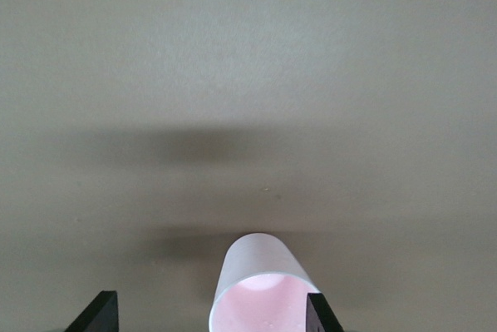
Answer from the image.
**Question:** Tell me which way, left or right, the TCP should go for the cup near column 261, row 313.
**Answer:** right

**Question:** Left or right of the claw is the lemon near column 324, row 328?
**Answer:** lemon not visible

